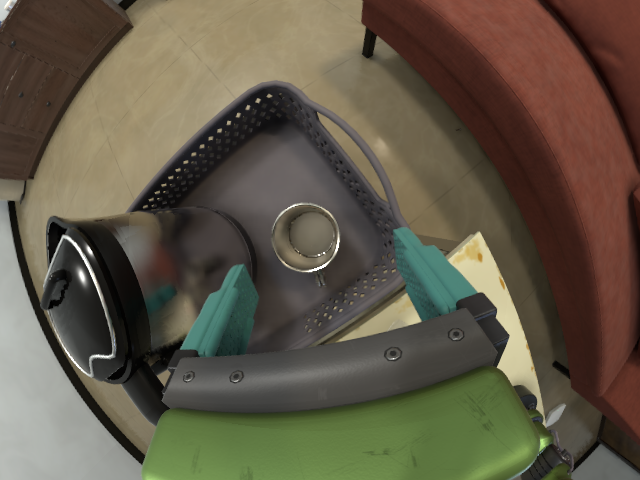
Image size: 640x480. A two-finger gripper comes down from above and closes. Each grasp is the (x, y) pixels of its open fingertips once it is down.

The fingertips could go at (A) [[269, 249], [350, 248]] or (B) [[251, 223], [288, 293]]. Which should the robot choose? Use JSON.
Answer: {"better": "A", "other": "slips"}

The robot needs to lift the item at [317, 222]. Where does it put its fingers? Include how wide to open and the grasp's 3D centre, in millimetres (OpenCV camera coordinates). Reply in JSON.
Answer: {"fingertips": [[294, 202], [330, 265]], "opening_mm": 86, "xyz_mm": [-9, -7, 289]}

